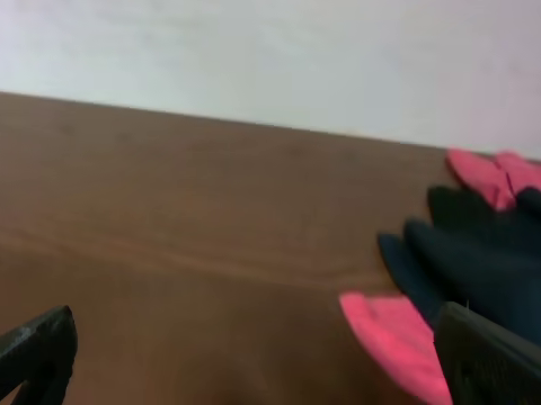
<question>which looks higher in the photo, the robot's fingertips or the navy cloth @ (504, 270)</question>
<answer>the navy cloth @ (504, 270)</answer>
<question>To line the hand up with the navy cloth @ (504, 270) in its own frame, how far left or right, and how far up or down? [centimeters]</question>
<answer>19.4 centimeters right; 9.5 centimeters down</answer>
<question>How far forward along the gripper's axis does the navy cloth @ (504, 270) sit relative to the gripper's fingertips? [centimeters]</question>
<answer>about 16.3 centimeters</answer>
